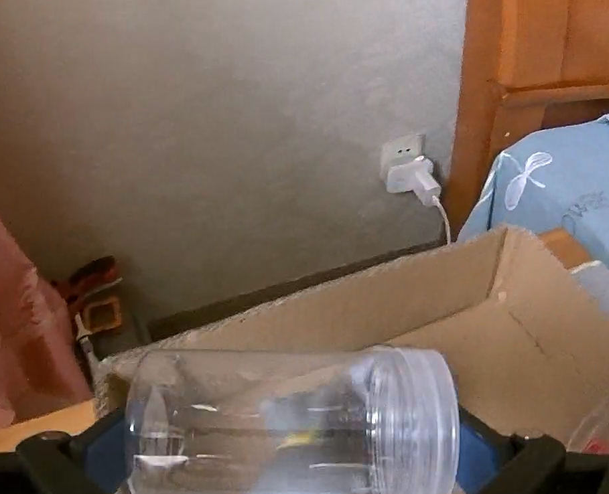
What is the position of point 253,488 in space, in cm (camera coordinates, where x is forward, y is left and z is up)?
(11.6, 1.3, -6.1)

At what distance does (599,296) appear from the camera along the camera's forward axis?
328 millimetres

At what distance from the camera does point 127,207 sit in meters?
0.763

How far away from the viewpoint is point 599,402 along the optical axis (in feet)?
0.775

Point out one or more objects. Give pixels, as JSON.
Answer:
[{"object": "clear plastic jar", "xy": [292, 432]}]

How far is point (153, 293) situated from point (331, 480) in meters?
0.824

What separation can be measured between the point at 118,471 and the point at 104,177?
0.685m

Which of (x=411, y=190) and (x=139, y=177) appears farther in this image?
(x=411, y=190)

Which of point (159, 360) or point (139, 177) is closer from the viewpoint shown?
point (159, 360)

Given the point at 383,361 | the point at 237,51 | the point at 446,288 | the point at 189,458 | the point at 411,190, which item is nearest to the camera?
the point at 189,458

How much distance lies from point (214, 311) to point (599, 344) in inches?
31.77

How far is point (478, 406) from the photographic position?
263 millimetres

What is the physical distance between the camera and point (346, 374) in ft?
0.419

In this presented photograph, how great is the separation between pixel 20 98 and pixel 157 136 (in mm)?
216

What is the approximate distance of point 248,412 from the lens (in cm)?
11.7

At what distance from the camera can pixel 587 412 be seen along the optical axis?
9.64 inches

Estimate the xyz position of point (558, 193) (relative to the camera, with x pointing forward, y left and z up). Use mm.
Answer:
(586, -328, 75)

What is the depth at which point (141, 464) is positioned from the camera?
0.109 metres
